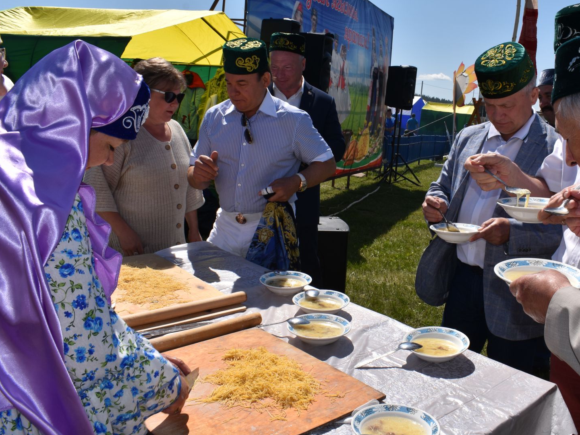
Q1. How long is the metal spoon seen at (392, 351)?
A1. 0.17m

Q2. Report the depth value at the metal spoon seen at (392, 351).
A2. 1.63m

